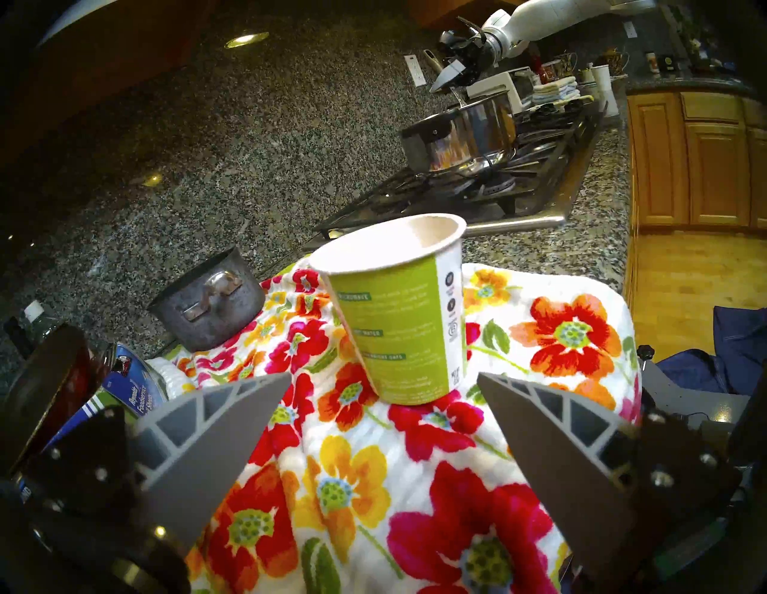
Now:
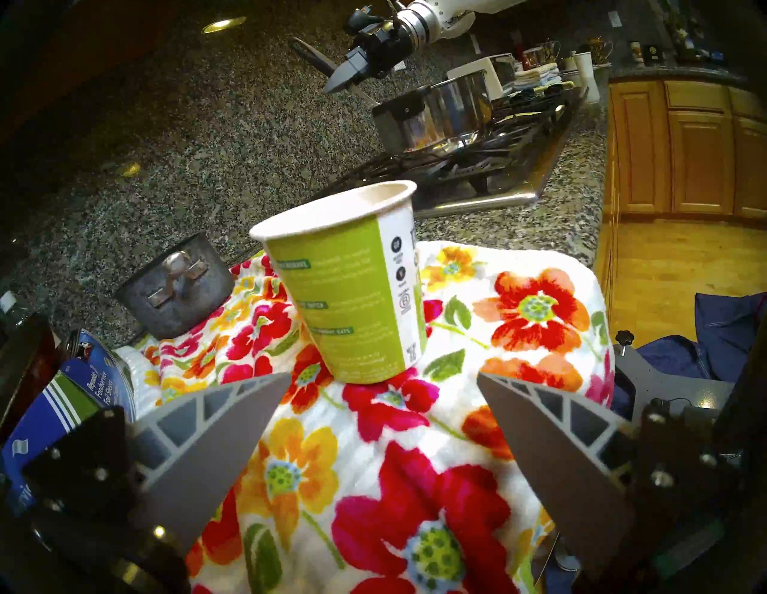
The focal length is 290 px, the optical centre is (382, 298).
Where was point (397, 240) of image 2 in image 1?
[450, 275]
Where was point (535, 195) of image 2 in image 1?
[563, 218]
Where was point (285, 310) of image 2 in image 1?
[322, 328]
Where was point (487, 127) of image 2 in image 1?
[512, 147]
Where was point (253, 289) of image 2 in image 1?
[284, 305]
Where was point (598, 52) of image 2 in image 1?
[614, 63]
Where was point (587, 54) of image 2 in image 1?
[605, 67]
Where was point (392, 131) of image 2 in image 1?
[419, 150]
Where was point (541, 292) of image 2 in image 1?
[576, 319]
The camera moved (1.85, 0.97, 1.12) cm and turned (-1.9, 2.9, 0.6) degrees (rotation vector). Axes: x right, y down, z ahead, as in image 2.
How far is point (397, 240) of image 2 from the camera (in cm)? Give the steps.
In image 1: (450, 275)
Lens distortion: small
Without the rotation = (450, 275) rotated by (1.9, -2.9, -0.6) degrees = (435, 265)
Disparity in x = 435 − 397 = 38 px
Pixels from centre = 435 − 382 = 53 px
Depth = (focal length × move right − pixels from centre × move ahead) ÷ disparity = (290 × 1.85 − 53 × 1.12) ÷ 38 = (536.5 − 59.36) ÷ 38 = 477.14 ÷ 38 = 12.6 cm
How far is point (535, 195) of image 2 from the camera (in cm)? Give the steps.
In image 1: (563, 218)
Lens distortion: too large to triangulate
Depth ≈ 28.2 cm
